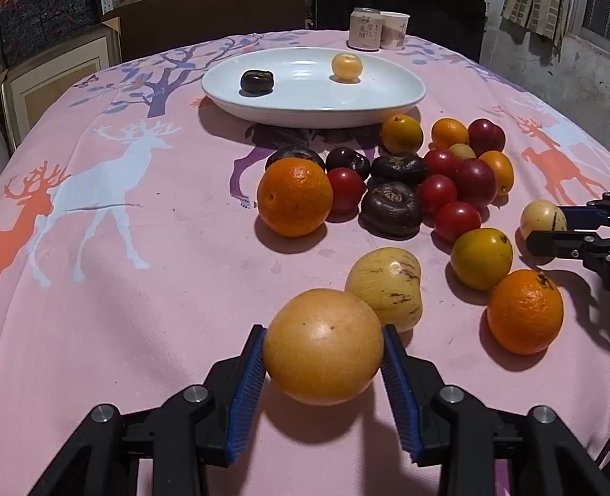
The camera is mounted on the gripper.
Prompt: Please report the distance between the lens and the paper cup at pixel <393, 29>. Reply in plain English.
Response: Looking through the camera, the paper cup at pixel <393, 29> is about 53.7 cm away.

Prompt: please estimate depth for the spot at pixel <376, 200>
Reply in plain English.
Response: The depth of the spot at pixel <376, 200> is 20.0 cm.

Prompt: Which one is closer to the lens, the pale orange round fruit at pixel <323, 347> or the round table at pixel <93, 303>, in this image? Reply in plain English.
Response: Looking at the pale orange round fruit at pixel <323, 347> and the round table at pixel <93, 303>, what sits nearer the lens is the pale orange round fruit.

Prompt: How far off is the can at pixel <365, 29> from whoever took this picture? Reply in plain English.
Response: In camera coordinates, the can at pixel <365, 29> has a depth of 51.8 cm.

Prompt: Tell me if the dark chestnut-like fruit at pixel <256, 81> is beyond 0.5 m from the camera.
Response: no

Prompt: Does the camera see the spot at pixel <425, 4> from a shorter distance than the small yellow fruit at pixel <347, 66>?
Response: no

